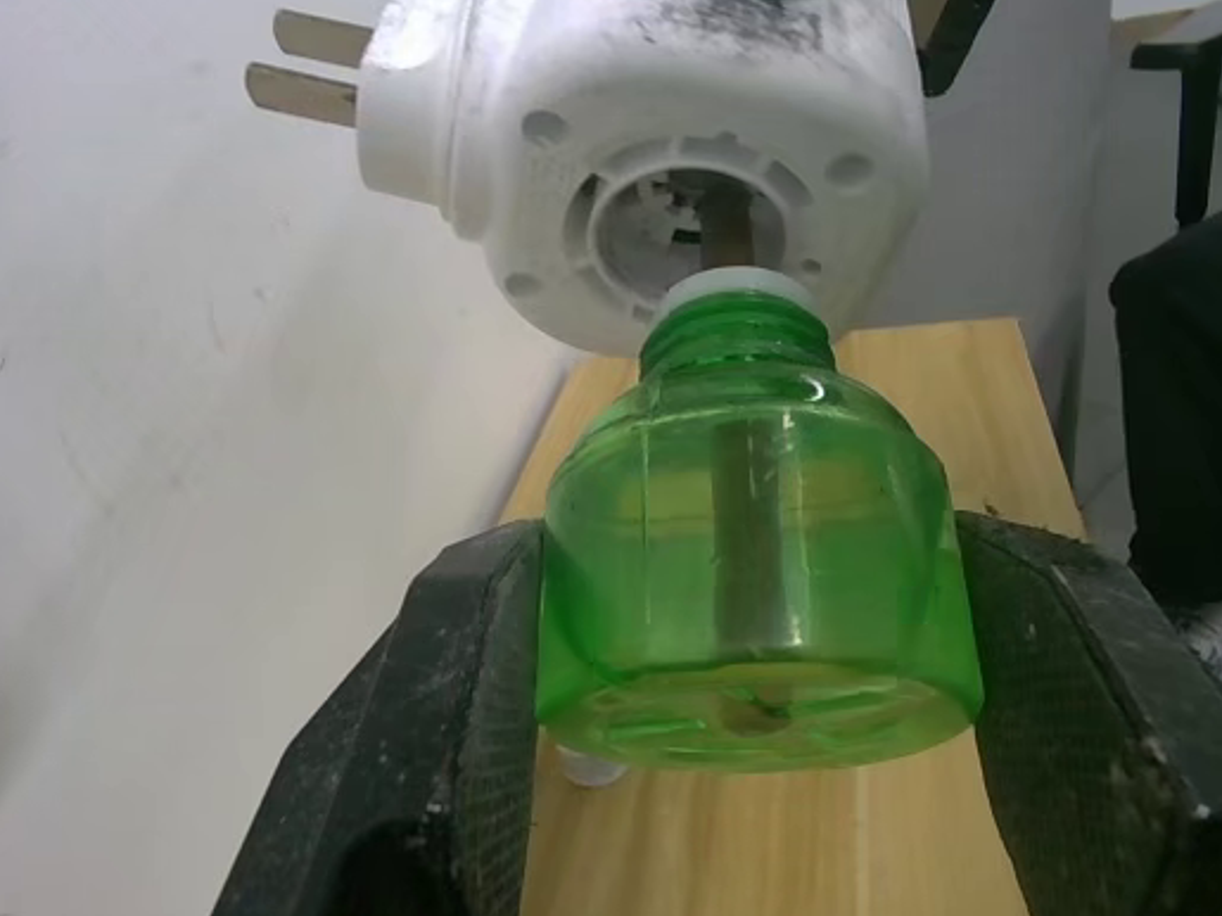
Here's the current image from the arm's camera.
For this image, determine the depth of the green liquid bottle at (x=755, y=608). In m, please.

0.081 meters

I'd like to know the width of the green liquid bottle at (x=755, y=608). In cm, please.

4.0 centimeters

